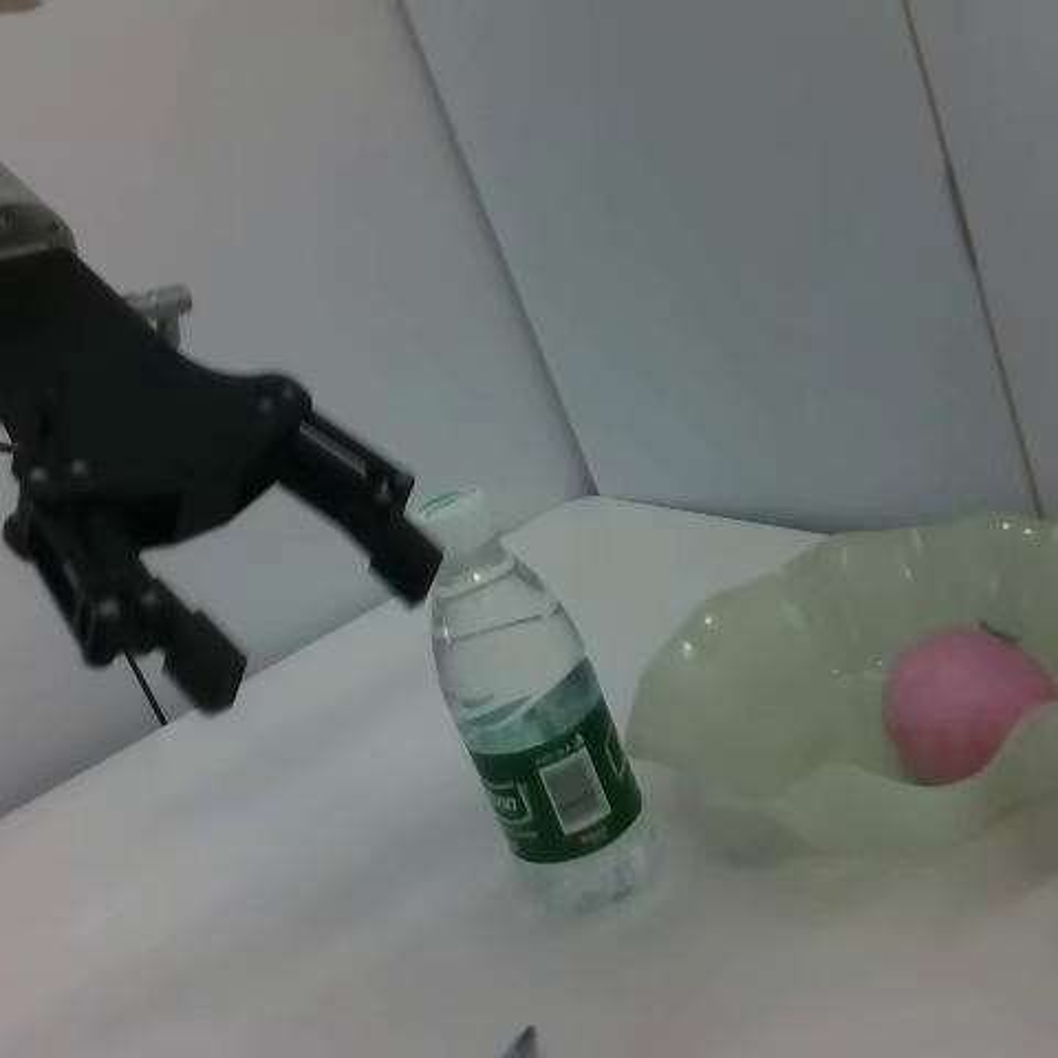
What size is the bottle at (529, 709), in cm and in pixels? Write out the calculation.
Real span: about 17.9 cm
Edges: (441, 497), (610, 902)
Apparent span = sqrt((610 - 441)^2 + (902 - 497)^2) = 439 px
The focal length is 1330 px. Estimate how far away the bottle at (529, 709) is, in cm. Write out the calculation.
Distance = focal length * real span / apparent span = 1330 * 17.9 / 439 = 54.2 cm
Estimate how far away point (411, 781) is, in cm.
70.2
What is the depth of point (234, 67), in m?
0.88
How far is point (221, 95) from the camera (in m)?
0.88
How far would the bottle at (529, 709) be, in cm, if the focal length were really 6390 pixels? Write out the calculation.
Distance = focal length * real span / apparent span = 6390 * 17.9 / 439 = 260.5 cm
